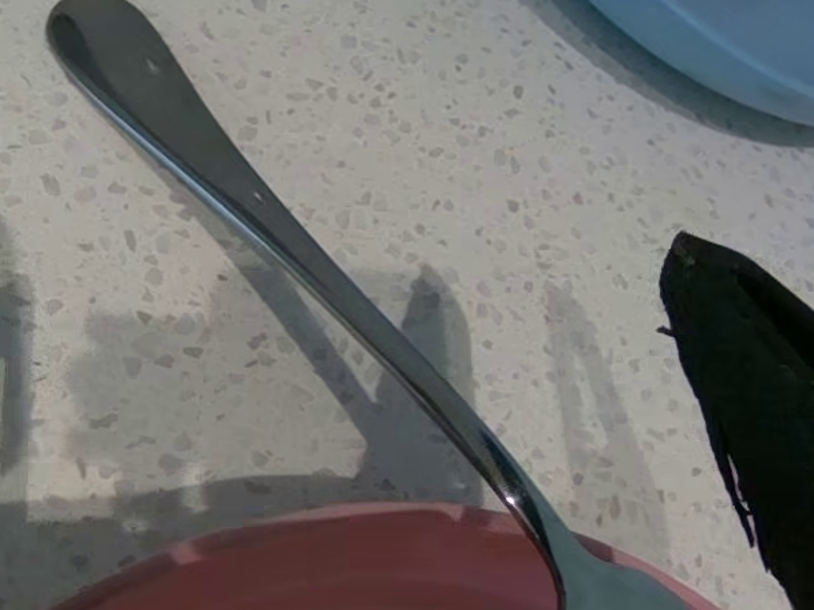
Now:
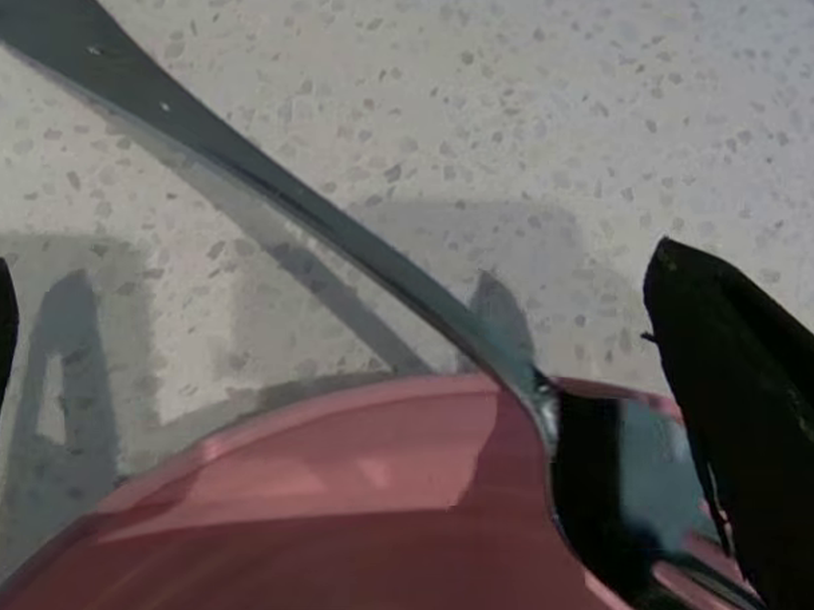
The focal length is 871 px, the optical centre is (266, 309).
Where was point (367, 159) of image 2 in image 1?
[410, 281]
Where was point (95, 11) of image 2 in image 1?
[180, 77]
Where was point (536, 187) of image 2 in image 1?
[556, 342]
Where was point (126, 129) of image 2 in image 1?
[189, 200]
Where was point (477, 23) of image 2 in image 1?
[525, 174]
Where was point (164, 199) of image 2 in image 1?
[214, 279]
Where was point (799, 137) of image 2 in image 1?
hidden
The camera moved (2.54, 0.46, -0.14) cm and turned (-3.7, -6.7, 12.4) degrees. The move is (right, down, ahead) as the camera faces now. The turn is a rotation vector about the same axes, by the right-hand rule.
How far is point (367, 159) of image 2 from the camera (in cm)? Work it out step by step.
Same point in image 1: (410, 281)
Lens distortion: small
With the camera's turn undone = (410, 281) rotated by (3.7, 6.7, -12.4) degrees = (502, 181)
Shift in x = 502 − 367 = 135 px
Pixels from centre = 502 − 266 = 236 px
Depth = (focal length × move right − pixels from centre × move ahead) ÷ shift = (871 × 2.54 − 236 × (-0.14)) ÷ 135 = (2212.34 − (-33.04)) ÷ 135 = 2245.38 ÷ 135 = 16.6 cm
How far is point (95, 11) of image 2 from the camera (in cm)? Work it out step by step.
Same point in image 1: (180, 77)
Lens distortion: small
With the camera's turn undone = (180, 77) rotated by (3.7, 6.7, -12.4) degrees = (226, 31)
Shift in x = 226 − 95 = 131 px
Pixels from centre = 226 − 266 = -40 px
Depth = (focal length × move right − pixels from centre × move ahead) ÷ shift = (871 × 2.54 − (-40) × (-0.14)) ÷ 131 = (2212.34 − 5.6) ÷ 131 = 2206.74 ÷ 131 = 16.8 cm
